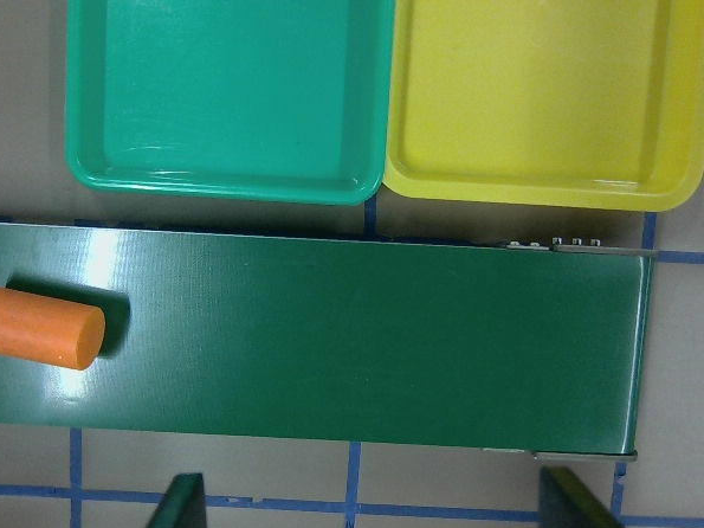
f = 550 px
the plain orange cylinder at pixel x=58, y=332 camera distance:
38 centimeters
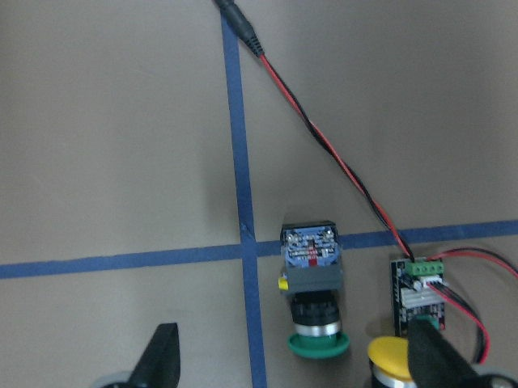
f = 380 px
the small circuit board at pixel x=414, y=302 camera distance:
24 centimeters
